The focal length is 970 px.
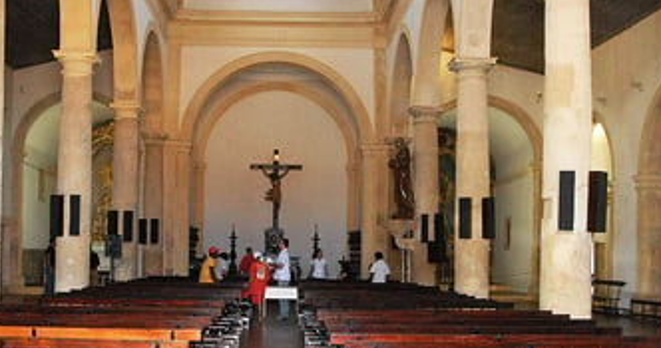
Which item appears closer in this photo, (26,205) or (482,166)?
(482,166)

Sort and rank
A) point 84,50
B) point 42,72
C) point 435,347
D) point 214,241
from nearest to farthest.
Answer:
1. point 435,347
2. point 84,50
3. point 42,72
4. point 214,241

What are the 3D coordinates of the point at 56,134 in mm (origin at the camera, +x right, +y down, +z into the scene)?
(-8683, -1268, 30243)

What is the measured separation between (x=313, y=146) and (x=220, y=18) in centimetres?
643

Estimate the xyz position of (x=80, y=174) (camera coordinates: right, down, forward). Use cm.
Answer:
(-408, 0, 1557)

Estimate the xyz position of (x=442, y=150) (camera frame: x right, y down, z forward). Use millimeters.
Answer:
(3803, -805, 33182)

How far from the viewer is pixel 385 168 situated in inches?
1083

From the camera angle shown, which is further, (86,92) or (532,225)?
(532,225)

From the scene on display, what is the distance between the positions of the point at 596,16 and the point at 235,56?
33.9 feet

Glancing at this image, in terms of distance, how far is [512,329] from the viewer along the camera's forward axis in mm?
8713

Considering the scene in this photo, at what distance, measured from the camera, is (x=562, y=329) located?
8851mm

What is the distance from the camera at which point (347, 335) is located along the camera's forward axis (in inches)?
300

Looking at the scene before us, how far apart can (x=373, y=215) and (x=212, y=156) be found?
6.77m

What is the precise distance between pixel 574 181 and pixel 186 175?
59.6 feet

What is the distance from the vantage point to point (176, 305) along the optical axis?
37.3ft

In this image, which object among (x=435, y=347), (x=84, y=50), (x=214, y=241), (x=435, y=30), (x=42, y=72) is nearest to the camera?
(x=435, y=347)

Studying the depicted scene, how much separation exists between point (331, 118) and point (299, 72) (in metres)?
2.17

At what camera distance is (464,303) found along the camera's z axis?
1290 cm

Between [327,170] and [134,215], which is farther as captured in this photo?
[327,170]

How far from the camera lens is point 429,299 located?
13.5 metres

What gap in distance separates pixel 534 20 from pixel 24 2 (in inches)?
462

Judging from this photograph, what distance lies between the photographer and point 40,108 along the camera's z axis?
2600 centimetres

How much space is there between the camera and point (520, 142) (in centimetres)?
2948
